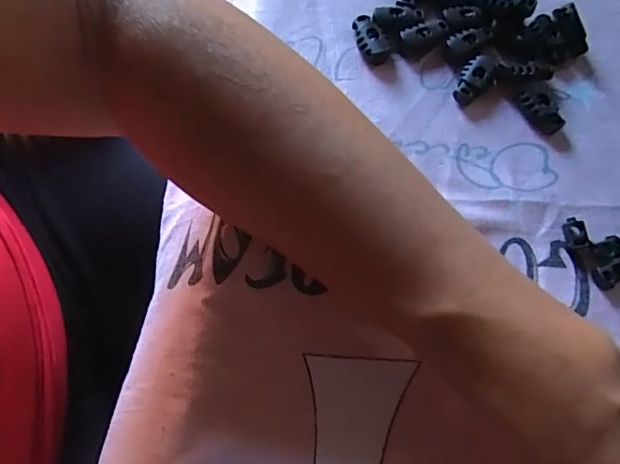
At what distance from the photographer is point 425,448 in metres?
0.197

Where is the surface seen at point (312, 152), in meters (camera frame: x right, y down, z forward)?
(0.001, -0.026, 0.155)

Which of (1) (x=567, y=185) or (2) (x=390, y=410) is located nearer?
(2) (x=390, y=410)

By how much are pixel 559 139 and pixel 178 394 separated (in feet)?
0.738

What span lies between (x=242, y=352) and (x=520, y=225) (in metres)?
0.144

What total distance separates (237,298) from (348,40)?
0.157m

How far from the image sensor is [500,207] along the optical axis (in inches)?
9.37

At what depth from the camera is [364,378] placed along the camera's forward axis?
20.6cm

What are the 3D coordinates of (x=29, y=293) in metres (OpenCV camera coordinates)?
(-0.142, 0.031, 0.237)

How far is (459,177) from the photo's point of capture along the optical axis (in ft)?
0.796

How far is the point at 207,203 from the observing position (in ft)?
0.636

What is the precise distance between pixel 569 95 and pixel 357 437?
21.1cm

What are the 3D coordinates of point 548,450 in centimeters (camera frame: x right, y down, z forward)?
(7.3, 6.7, 15.1)

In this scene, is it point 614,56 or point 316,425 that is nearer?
point 316,425

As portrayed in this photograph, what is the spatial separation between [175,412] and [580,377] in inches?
5.82

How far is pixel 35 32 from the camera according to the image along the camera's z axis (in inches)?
5.56

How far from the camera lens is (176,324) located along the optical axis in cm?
21.5

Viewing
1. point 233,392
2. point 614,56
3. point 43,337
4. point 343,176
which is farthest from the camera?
point 614,56

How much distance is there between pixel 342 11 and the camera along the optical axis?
0.274m

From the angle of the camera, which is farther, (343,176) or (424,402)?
(424,402)

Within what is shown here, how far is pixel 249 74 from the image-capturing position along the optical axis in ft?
0.510

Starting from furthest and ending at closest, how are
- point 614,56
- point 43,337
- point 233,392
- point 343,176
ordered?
point 614,56 > point 43,337 > point 233,392 > point 343,176

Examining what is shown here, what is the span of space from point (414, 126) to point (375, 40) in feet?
0.173
